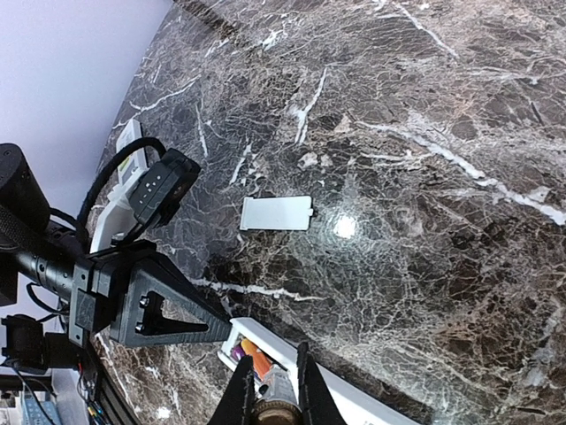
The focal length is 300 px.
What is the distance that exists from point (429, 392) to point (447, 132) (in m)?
0.15

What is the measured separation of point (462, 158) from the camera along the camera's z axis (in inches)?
5.94

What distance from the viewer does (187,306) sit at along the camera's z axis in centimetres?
19.3

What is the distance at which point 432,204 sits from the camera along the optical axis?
0.516 ft

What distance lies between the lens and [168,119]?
374 millimetres

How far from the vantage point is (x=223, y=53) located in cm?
33.4

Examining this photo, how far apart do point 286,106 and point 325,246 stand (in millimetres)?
124

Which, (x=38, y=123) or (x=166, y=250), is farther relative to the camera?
(x=38, y=123)

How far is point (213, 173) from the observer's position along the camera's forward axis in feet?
0.93

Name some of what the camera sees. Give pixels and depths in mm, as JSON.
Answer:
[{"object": "flat plate", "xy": [276, 213], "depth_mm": 224}]

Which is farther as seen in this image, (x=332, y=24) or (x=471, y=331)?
(x=332, y=24)

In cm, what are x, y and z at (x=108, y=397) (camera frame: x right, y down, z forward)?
(-23.9, 26.4, 33.5)

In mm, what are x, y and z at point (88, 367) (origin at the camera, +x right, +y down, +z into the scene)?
(-288, 238, 368)

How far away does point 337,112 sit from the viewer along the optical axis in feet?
0.70

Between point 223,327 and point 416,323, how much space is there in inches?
4.97

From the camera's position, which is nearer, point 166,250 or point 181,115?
point 166,250

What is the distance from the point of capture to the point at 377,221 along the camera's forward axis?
17.7 cm

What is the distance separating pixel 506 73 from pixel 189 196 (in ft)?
0.95
